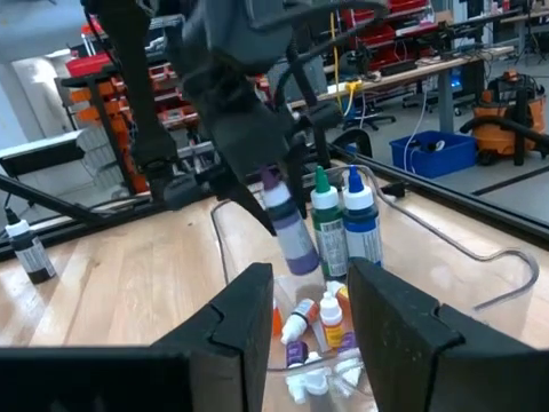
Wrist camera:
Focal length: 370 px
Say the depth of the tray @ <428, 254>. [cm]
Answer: 38.9 cm.
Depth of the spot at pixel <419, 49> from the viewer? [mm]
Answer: 3410 mm.
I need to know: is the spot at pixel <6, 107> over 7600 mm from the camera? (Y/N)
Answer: N.
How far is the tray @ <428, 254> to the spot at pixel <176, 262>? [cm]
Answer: 33.0 cm.
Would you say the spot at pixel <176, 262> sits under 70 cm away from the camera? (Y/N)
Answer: Y.
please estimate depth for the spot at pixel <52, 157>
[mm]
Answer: 3017 mm.
